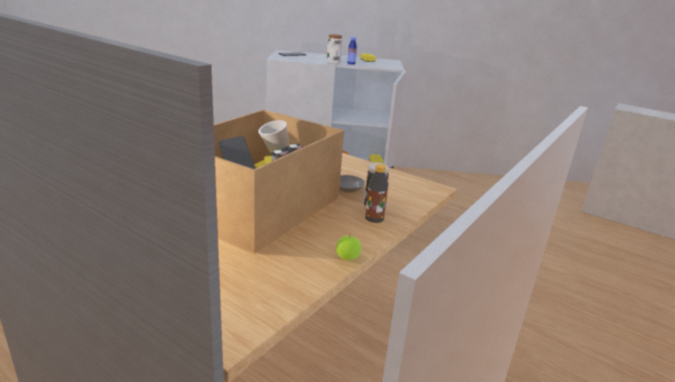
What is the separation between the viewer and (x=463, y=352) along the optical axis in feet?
2.891

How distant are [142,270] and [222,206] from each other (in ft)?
1.224

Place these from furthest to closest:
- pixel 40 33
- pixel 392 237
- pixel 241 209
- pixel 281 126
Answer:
pixel 281 126
pixel 392 237
pixel 241 209
pixel 40 33

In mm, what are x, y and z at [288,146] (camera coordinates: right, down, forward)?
(-139, -125, 1344)

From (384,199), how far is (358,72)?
1720 millimetres

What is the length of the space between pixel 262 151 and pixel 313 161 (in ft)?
1.114

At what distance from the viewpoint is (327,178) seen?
1377 mm

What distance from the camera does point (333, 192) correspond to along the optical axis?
1.436 m

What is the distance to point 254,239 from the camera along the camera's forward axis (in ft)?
3.750

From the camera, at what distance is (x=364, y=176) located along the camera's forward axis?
164.5 cm

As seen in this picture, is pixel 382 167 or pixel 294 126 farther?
pixel 294 126

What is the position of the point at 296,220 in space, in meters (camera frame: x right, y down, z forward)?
(-0.111, 0.081, 1.291)

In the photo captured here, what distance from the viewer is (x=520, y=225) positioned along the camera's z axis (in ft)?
3.185

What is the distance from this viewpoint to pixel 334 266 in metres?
1.136

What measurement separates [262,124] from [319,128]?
21.5 centimetres

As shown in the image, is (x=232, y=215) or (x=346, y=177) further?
(x=346, y=177)

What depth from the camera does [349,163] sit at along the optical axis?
1.742 meters
